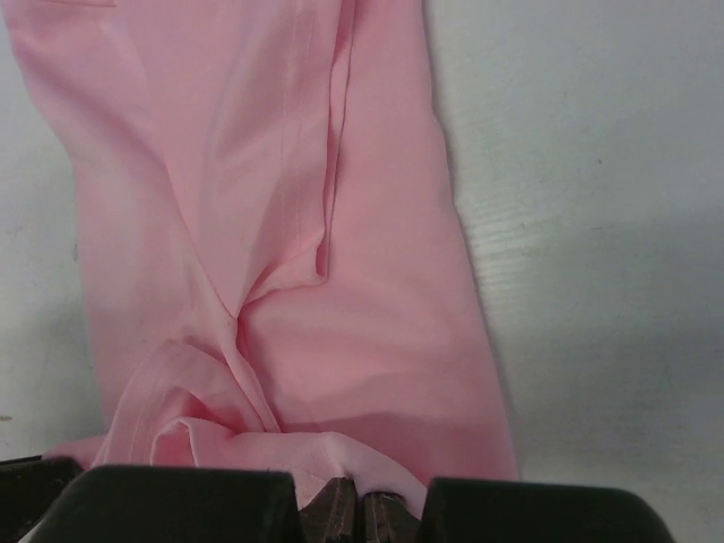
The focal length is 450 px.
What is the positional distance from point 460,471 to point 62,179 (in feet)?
0.774

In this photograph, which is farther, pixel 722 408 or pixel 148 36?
pixel 148 36

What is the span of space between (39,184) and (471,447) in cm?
25.1

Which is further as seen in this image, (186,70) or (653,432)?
(186,70)

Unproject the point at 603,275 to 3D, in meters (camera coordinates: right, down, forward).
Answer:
(0.081, 0.002, 0.146)

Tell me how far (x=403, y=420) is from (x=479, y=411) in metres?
0.028

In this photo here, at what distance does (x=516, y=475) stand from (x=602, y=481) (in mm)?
30

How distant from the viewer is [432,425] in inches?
6.51

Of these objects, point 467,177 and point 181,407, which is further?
point 181,407

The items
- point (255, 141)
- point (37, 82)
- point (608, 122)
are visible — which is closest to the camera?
point (608, 122)

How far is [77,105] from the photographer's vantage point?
0.668ft

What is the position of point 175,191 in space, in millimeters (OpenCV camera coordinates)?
(-80, -34, 193)

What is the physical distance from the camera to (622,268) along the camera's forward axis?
0.144 metres

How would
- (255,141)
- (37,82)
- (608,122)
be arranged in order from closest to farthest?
(608,122)
(255,141)
(37,82)

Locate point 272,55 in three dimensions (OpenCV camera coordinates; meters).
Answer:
(-0.031, -0.076, 0.158)

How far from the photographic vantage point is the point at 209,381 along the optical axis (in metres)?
0.189

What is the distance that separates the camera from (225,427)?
0.191 metres

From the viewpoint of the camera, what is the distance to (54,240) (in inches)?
9.46

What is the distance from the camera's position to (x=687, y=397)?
145 mm

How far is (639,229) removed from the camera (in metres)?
0.140

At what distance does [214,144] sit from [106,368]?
0.146 m

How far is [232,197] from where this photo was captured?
17.5 centimetres

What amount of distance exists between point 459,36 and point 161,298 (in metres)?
0.170
